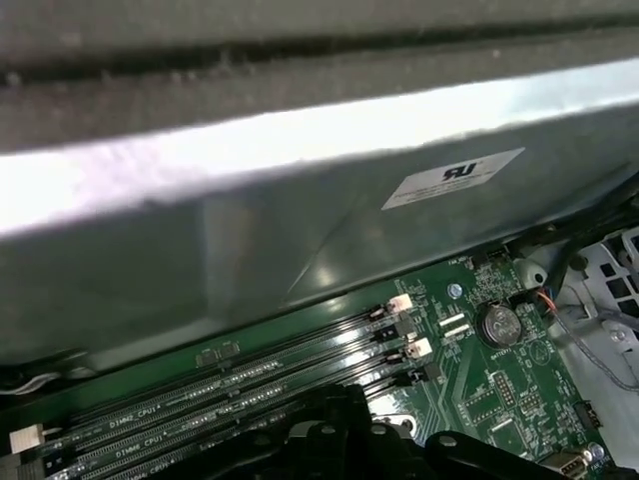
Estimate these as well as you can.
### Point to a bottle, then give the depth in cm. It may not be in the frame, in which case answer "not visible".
not visible

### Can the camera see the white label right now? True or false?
True

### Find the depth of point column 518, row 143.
8.3 centimeters

